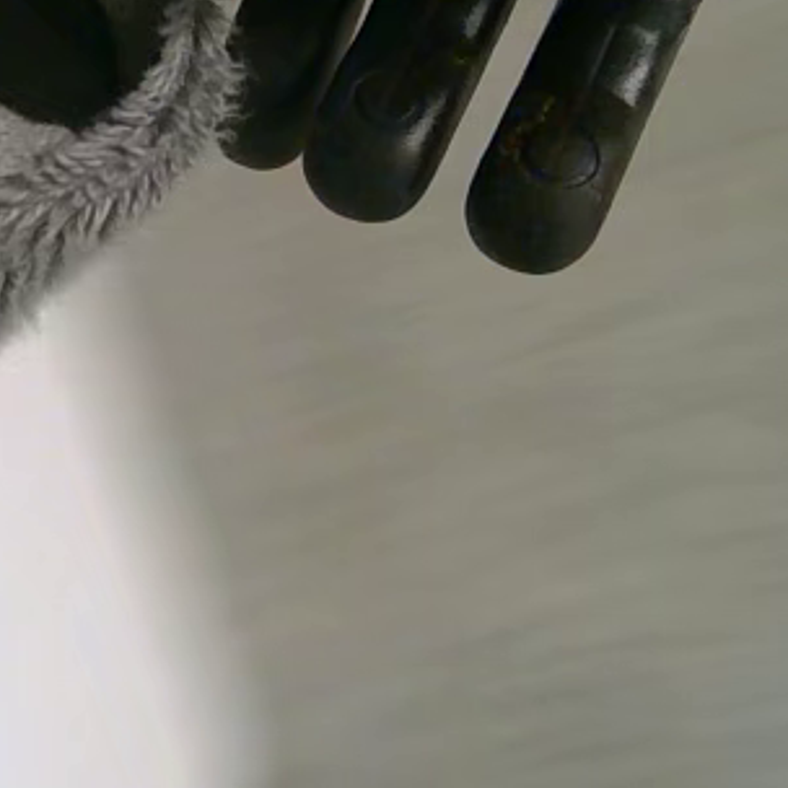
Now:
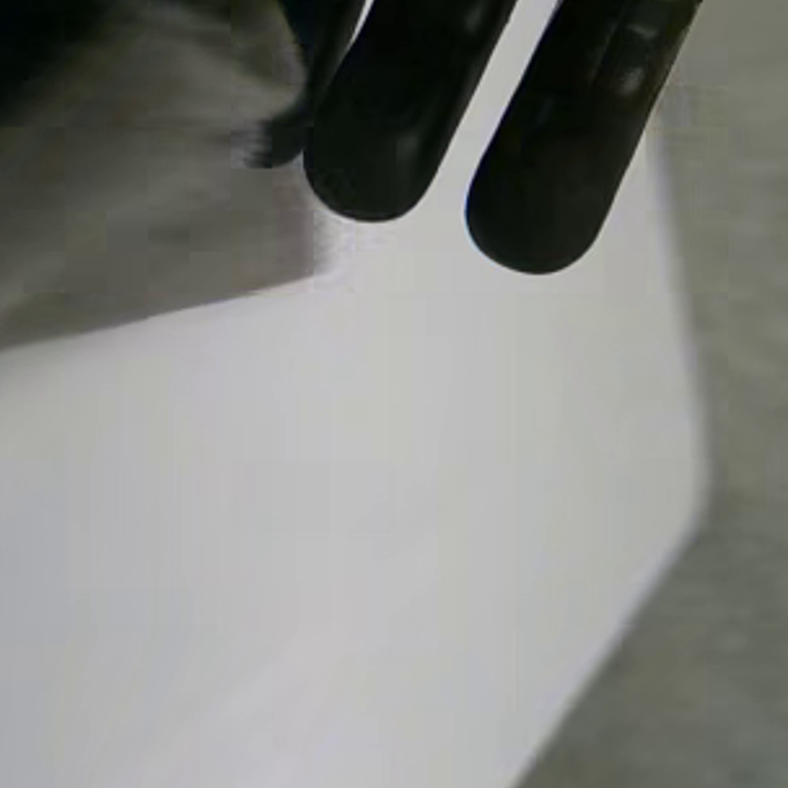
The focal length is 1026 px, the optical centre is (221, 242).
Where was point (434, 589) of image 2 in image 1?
out of view
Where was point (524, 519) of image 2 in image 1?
out of view
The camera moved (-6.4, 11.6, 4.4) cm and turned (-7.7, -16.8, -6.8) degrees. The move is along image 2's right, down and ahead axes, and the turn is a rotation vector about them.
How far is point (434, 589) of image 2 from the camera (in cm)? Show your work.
In image 1: out of view, so can't triangulate
Depth by eye ≈ 38.0 cm
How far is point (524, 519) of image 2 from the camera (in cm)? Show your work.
In image 1: out of view, so can't triangulate
Depth by eye ≈ 44.4 cm
